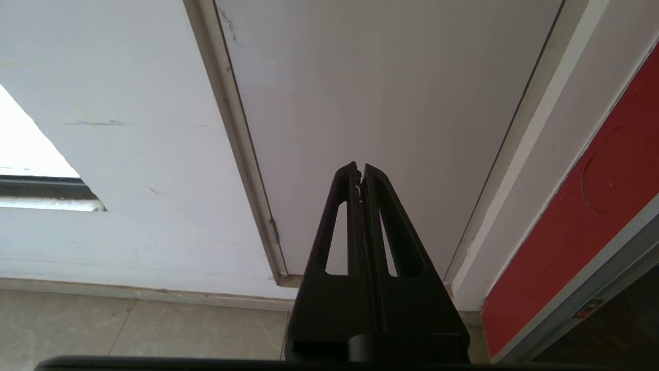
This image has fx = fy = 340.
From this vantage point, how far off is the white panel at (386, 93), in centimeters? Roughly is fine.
Close to 57cm.

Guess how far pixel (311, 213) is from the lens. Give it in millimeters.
Close to 834mm.

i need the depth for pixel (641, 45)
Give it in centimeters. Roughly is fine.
Depth: 45cm.

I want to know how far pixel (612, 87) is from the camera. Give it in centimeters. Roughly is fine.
Maybe 49cm.

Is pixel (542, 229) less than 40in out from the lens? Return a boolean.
true

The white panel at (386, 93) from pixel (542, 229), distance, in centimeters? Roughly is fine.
Around 44cm.

